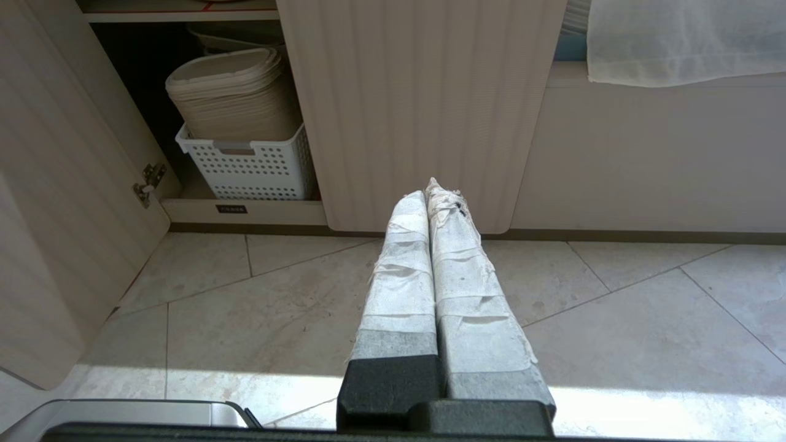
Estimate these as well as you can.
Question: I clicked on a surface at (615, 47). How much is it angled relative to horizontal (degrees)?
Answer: 63

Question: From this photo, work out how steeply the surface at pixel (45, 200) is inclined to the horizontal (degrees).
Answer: 90

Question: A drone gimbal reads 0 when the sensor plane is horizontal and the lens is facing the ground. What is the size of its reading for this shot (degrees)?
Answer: 43

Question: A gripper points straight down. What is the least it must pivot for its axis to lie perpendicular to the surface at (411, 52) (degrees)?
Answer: 89

